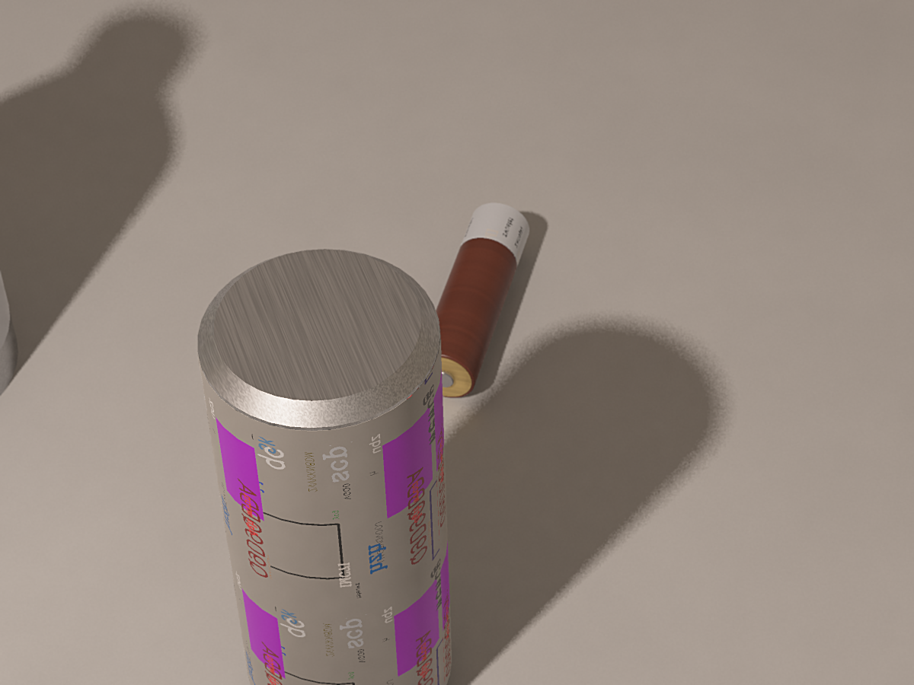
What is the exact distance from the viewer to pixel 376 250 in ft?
2.219

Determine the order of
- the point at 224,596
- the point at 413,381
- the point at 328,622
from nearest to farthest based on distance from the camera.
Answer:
the point at 413,381, the point at 328,622, the point at 224,596

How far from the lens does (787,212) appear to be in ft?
2.246

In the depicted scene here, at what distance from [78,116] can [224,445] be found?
27.2 centimetres

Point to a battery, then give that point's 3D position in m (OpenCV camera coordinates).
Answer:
(477,292), at (0.006, -0.015, 0.639)

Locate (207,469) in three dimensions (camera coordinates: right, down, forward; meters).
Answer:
(-0.071, 0.036, 0.618)

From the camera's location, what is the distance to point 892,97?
0.720 m

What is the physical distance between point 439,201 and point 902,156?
0.150 metres

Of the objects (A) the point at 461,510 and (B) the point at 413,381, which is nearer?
(B) the point at 413,381

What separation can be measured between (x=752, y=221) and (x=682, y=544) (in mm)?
129

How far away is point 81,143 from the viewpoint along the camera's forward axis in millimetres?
712

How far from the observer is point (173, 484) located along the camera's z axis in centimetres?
61.5

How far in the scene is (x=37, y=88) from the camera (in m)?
0.731

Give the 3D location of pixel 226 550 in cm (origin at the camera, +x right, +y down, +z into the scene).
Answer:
(-6.3, 5.7, 59.9)

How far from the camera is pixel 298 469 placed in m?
0.468

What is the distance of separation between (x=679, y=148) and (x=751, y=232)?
44mm

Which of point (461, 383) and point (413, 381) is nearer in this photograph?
point (413, 381)

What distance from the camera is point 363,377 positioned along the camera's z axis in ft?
1.515
